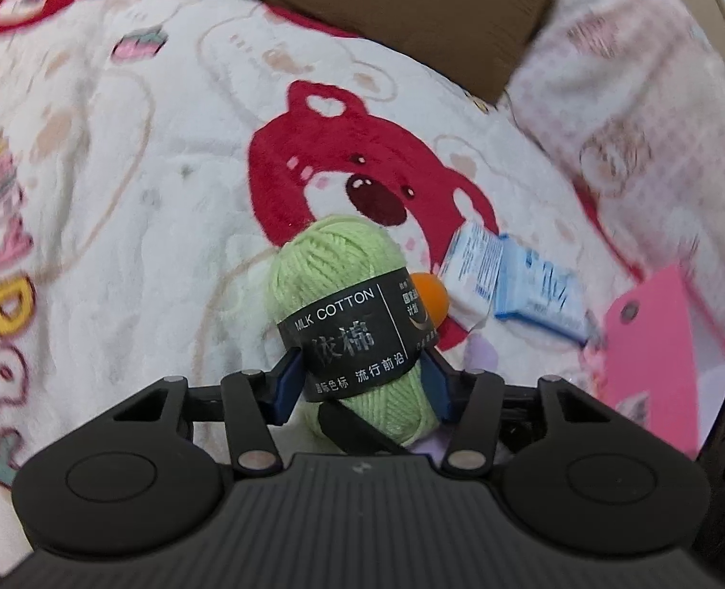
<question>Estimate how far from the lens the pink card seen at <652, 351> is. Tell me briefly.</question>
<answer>25.9 cm, roughly.</answer>
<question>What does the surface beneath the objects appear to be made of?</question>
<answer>Soft printed fabric.</answer>
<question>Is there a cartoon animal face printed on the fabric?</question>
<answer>Yes, a red cartoon bear face is printed on the fabric.</answer>
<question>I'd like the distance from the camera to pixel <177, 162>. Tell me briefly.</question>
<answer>Close to 20.5 cm.</answer>
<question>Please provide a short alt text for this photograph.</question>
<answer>A gripper is positioned around a labelled ball of light green yarn on a bedspread with a cartoon bear print.</answer>
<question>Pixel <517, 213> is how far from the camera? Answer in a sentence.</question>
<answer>The camera is 34.9 cm from pixel <517, 213>.</answer>
